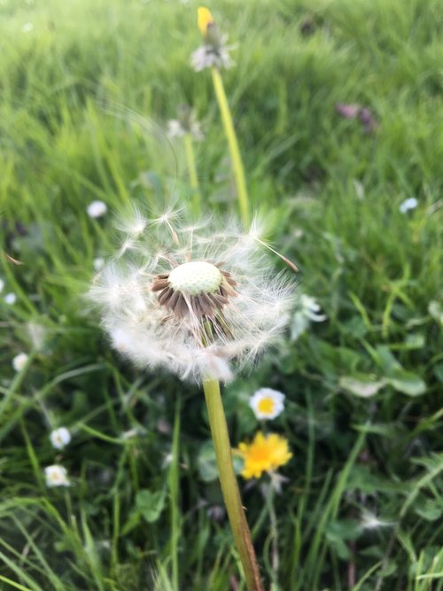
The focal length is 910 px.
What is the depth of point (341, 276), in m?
0.51
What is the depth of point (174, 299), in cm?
32.3
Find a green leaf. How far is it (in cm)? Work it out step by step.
Location: (361, 385)
Opposite edges: (338, 383), (384, 384)
Size in pixels = sqrt((384 - 338)^2 + (384 - 383)^2) = 46 px
Actual size: about 2.3 cm
Depth = focal length * actual size / size in pixels = 910 * 2.3 / 46 = 45.5 cm
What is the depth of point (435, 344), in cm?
46.8
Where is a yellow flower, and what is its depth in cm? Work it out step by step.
Location: (263, 454)
Opposite edges: (241, 472), (287, 442)
Size in pixels = sqrt((287 - 241)^2 + (472 - 442)^2) = 55 px
Actual size: about 2.6 cm
Depth = focal length * actual size / size in pixels = 910 * 2.6 / 55 = 43.0 cm
